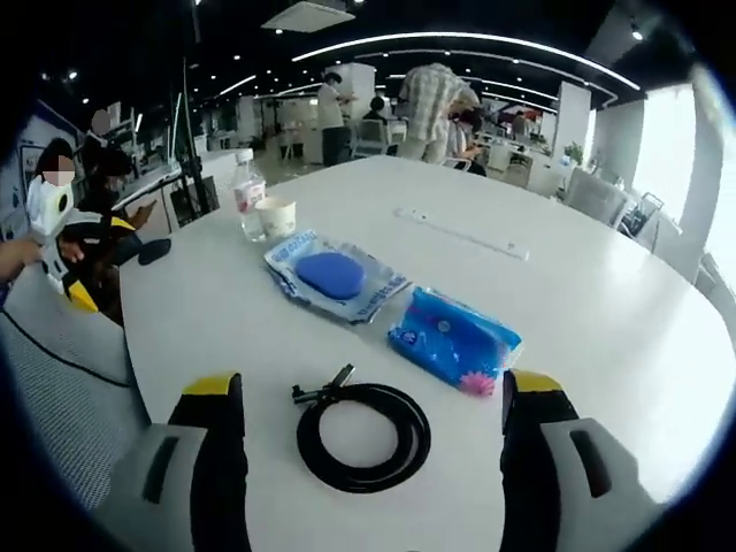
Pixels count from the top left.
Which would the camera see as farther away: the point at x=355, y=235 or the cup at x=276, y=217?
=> the point at x=355, y=235
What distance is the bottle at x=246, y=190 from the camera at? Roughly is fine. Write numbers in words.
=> thirty-seven centimetres
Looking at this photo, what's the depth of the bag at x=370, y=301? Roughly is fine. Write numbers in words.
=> twenty-nine centimetres
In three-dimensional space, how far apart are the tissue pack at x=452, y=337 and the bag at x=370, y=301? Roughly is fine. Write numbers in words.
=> ten centimetres
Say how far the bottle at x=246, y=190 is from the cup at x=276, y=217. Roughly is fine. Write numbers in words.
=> nine centimetres
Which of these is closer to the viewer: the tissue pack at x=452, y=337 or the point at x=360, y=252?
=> the tissue pack at x=452, y=337
